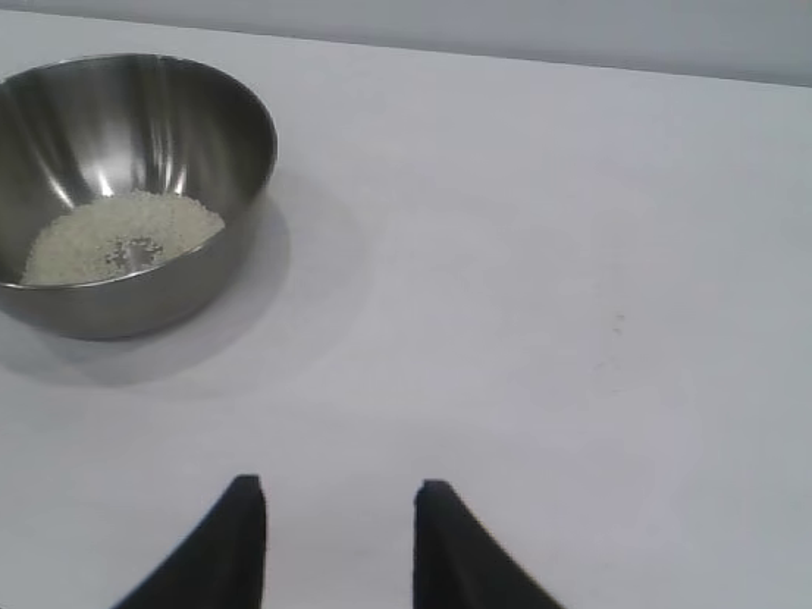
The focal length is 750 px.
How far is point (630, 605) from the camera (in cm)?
32.8
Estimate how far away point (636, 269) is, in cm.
46.1
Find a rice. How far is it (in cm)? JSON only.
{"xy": [122, 238], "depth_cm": 48.9}
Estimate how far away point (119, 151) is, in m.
0.51
